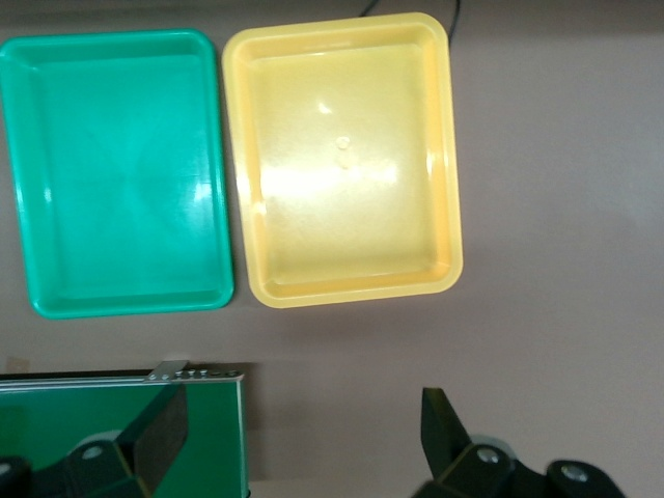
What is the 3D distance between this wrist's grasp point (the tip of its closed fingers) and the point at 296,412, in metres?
0.41

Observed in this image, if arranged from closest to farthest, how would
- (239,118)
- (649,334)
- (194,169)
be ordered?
1. (239,118)
2. (194,169)
3. (649,334)

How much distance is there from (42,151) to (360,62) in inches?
16.29

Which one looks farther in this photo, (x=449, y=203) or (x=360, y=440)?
(x=360, y=440)

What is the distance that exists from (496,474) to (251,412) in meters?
0.49

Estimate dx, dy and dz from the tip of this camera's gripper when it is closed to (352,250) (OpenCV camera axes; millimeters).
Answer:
(34, -60, 355)

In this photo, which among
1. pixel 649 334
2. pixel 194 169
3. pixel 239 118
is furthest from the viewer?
pixel 649 334

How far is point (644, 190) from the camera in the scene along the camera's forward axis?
0.52 m

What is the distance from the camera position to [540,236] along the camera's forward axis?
52.3cm

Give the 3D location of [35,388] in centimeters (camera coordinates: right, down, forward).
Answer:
(-34.2, 15.8, 45.5)

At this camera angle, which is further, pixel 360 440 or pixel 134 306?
pixel 360 440

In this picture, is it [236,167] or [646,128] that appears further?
[646,128]

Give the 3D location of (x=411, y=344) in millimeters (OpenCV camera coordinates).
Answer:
(102, 125, 532)

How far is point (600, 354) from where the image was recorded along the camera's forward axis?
1.773 feet

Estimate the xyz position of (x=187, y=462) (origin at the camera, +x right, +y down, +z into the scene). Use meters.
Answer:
(-0.174, 0.249, 0.469)

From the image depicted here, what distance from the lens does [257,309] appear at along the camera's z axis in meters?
0.52

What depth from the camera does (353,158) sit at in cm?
50.6

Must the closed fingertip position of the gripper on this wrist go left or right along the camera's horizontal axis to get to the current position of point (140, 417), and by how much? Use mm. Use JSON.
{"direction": "left", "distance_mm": 49}

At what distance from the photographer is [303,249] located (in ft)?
1.70

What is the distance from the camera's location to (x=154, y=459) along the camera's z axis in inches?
4.80

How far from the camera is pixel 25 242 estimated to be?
0.49 metres

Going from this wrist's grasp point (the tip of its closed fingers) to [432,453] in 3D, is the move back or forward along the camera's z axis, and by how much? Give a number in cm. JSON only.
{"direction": "back", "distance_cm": 3.2}

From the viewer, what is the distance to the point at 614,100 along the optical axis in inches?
20.05

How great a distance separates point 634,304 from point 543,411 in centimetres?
18.9

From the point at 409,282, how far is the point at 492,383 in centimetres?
18.6

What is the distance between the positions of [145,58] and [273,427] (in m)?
0.50

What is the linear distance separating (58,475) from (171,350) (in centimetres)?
45.7
